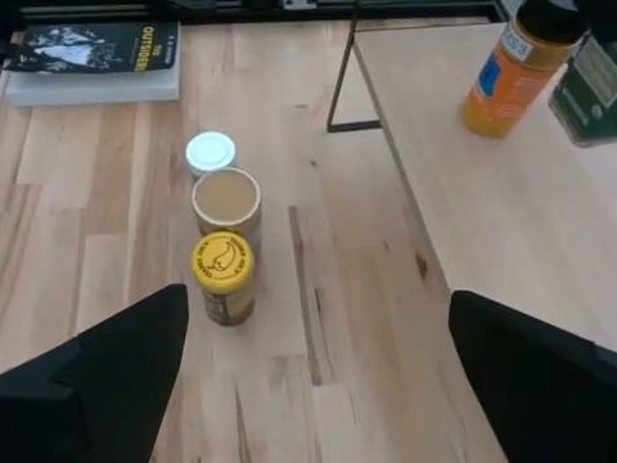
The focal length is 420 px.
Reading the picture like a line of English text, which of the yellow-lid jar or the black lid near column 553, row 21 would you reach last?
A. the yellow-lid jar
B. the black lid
B
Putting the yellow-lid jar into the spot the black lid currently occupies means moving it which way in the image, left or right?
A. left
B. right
B
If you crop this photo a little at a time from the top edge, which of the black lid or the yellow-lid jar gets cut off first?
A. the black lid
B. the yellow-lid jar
A
